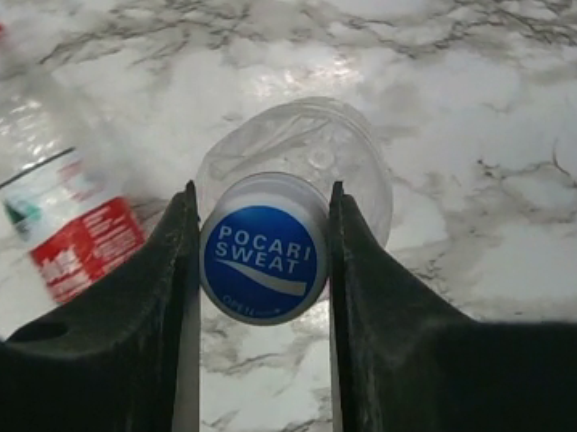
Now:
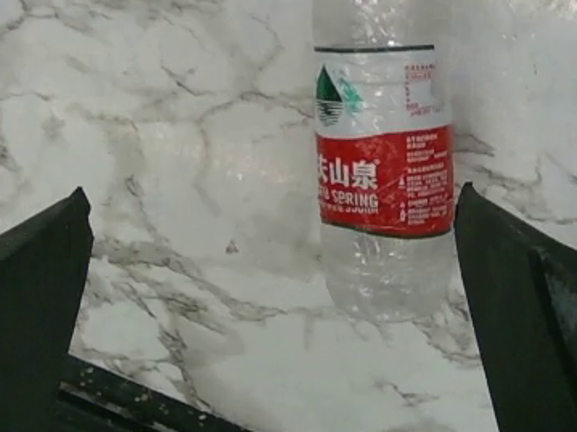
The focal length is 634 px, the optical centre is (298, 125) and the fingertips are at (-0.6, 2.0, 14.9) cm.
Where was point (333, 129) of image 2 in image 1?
[31, 241]
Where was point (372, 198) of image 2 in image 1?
[81, 275]
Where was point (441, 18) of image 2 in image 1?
[84, 128]
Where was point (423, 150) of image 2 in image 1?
[101, 222]
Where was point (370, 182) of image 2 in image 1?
[74, 264]
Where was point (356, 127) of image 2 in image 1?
[45, 230]
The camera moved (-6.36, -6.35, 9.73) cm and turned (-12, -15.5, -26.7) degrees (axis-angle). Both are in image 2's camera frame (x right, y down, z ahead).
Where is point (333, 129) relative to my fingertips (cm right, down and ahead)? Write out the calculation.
Same point in image 1: (31, 241)
Lens distortion: small
Corrected for the turn = (31, 241) rotated by (12, 15.5, 26.7) degrees = (219, 23)
Shift in x = 219 − 333 = -114 px
Pixels from centre = 219 − 298 = -79 px
Depth = (focal length × move right − pixels from centre × move ahead) / shift = (634 × (-6.36) − (-79) × 9.73) / (-114) = (-4032.24 − (-768.67)) / (-114) = -3263.57 / (-114) = 28.6 cm
Right of the camera = (x − centre x) × depth / focal length = (333 − 298) × 28.6 / 634 = 1.6 cm
Down from the camera = (y − centre y) × depth / focal length = (129 − 125) × 28.6 / 634 = 0.2 cm
From the fingertips = (right, down, depth) − fingertips = (1.6, 0.2, 28.6) − (-0.6, 2.0, 14.9) = (2.2, -1.8, 13.7) cm
Between the fingers? no
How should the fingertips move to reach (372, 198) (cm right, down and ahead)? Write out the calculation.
Same point in image 1: (81, 275)
Lens distortion: small
Corrected for the turn = (81, 275) rotated by (12, 15.5, 26.7) degrees = (246, 72)
Shift in x = 246 − 372 = -126 px
Pixels from centre = 246 − 298 = -52 px
Depth = (focal length × move right − pixels from centre × move ahead) / shift = (634 × (-6.36) − (-52) × 9.73) / (-126) = (-4032.24 − (-505.96)) / (-126) = -3526.28 / (-126) = 28.0 cm
Right of the camera = (x − centre x) × depth / focal length = (372 − 298) × 28.0 / 634 = 3.3 cm
Down from the camera = (y − centre y) × depth / focal length = (198 − 125) × 28.0 / 634 = 3.2 cm
From the fingertips = (right, down, depth) − fingertips = (3.3, 3.2, 28.0) − (-0.6, 2.0, 14.9) = (3.9, 1.2, 13.1) cm
Between the fingers? no
